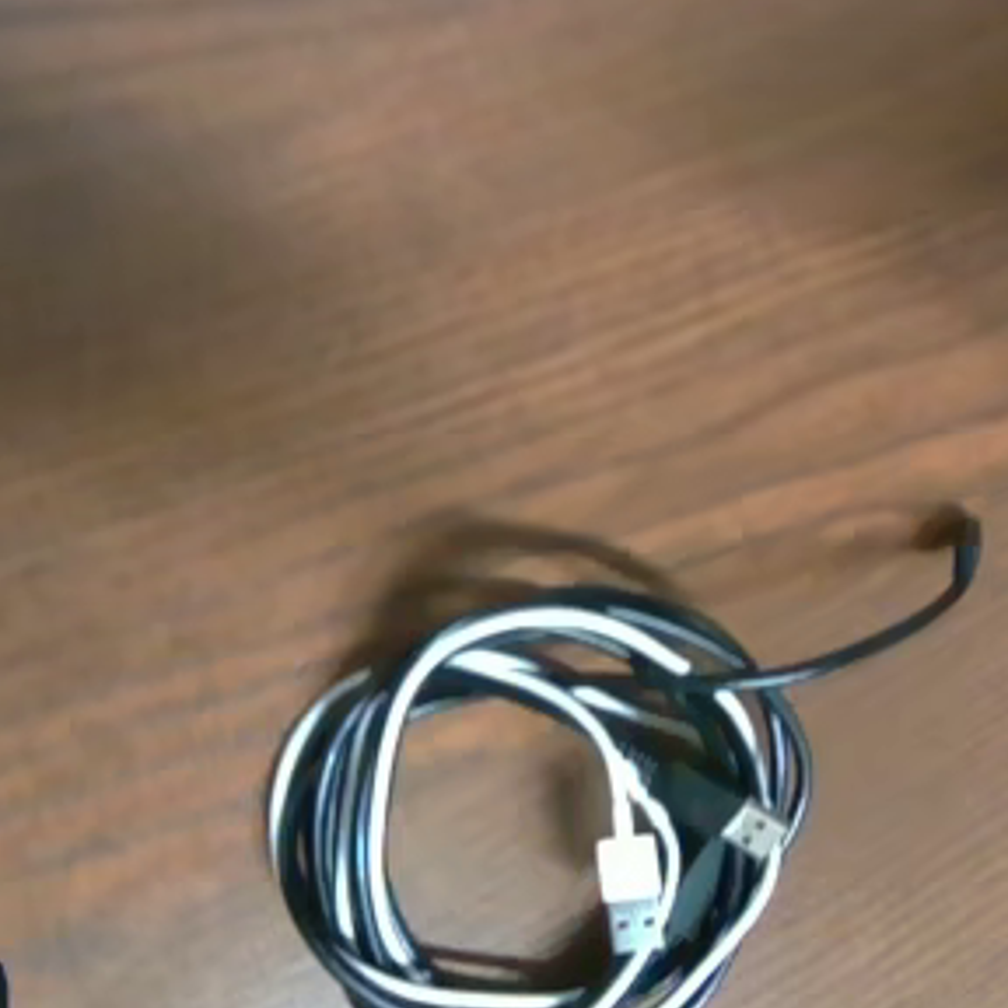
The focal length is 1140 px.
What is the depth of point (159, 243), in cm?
28.9
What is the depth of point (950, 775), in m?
0.33
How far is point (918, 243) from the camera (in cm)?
35.1
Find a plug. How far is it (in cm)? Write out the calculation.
Location: (631, 876)
Edges: (627, 837), (634, 952)
Size in the image = √((634 − 627)² + (952 − 837)²) = 115 px
Real size ≈ 2.7 cm
Distance from the camera = focal length × real size ÷ size in the image = 1140 × 2.7 ÷ 115 = 26.8 cm
